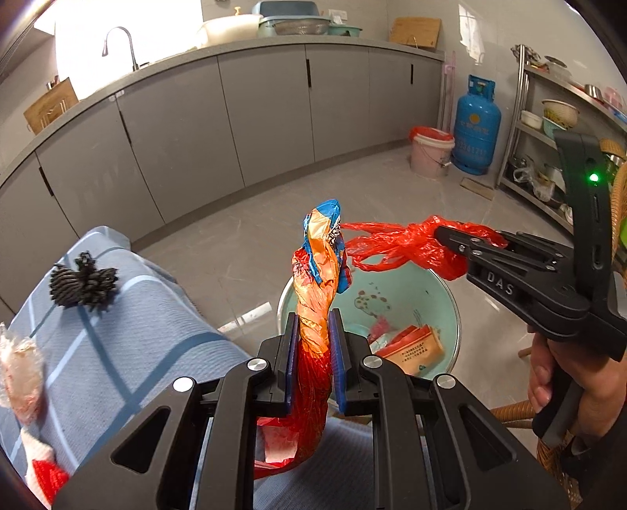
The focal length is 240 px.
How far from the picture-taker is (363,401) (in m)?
0.064

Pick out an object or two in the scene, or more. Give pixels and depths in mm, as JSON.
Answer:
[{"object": "twisted snack wrapper", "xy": [319, 275], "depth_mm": 135}]

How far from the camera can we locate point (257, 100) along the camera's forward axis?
85.7cm

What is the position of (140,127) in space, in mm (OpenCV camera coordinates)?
(-648, -495, 651)

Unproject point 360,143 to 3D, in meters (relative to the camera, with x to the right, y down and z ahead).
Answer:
(0.299, -0.677, 1.310)

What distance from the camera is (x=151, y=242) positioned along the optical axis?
0.976m

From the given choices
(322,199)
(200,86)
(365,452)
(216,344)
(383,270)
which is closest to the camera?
(365,452)

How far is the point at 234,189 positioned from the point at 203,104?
43.5cm

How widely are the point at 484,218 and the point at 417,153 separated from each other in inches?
20.07

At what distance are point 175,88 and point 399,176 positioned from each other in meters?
1.184

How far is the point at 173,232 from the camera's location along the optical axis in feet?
3.348

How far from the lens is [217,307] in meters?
0.750

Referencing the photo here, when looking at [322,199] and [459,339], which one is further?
[322,199]

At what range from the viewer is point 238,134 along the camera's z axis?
913 millimetres

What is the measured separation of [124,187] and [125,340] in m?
0.931

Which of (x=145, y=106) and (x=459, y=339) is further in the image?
(x=145, y=106)

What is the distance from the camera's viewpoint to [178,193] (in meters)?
0.920

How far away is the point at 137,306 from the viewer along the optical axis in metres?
0.167
